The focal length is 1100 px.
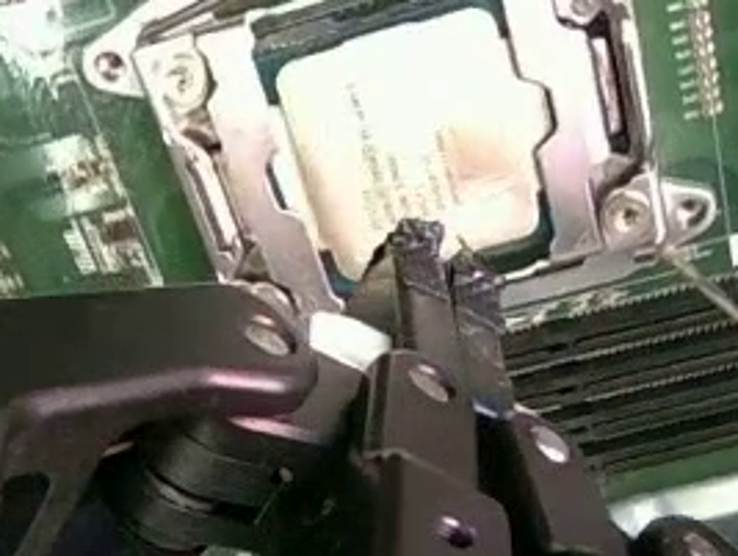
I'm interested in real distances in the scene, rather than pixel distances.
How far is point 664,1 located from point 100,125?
0.332ft

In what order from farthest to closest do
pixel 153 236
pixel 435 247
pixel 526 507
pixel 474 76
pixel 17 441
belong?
pixel 153 236
pixel 474 76
pixel 435 247
pixel 526 507
pixel 17 441

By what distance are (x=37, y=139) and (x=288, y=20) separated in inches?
2.06

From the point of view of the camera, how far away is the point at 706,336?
8.61 inches

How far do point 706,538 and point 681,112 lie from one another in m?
0.100

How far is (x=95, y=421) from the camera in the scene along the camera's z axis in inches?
3.64

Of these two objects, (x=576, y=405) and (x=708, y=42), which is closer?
(x=708, y=42)

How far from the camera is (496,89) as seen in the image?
19.1 cm

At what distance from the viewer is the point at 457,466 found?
0.345 feet

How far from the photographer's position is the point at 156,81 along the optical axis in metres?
0.194

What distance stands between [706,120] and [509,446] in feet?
0.339

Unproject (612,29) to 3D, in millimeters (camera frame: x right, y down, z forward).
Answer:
(41, -42, 193)

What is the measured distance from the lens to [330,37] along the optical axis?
0.622 feet

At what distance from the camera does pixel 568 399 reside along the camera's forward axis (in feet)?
0.734

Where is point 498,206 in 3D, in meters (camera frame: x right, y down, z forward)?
(0.023, -0.013, 0.200)

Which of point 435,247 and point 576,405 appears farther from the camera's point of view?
point 576,405

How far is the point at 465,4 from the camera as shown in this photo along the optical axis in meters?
0.187
